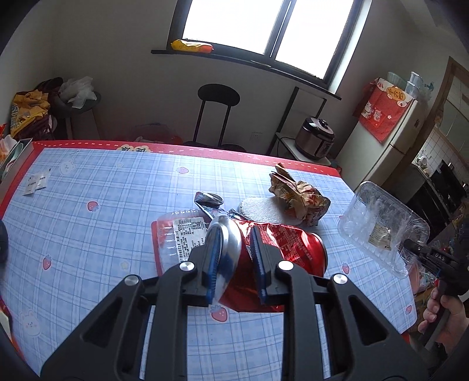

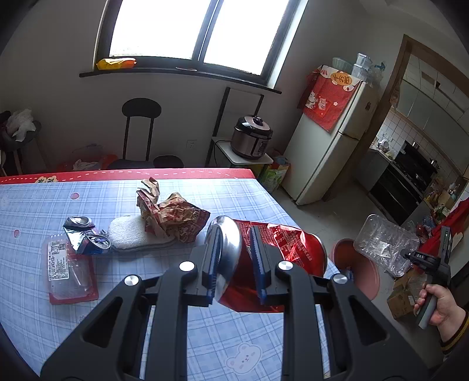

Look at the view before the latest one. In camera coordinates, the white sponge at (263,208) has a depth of 367 mm.
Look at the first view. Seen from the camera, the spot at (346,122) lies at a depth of 1541 mm.
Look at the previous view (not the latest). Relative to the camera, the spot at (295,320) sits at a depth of 45 mm.
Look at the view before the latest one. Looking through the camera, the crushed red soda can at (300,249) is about 117 mm away.
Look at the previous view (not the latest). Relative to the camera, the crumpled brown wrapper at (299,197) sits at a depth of 340 mm.
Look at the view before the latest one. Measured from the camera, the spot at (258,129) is 1414 mm away.
